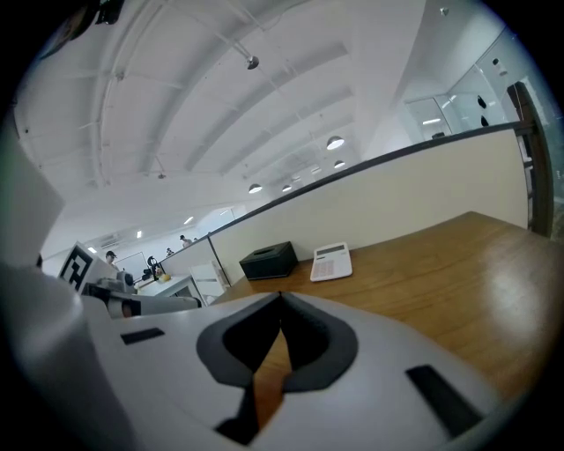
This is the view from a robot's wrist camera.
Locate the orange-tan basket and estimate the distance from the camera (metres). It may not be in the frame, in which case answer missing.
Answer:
missing
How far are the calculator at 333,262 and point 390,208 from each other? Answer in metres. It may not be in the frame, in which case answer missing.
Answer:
0.26 m
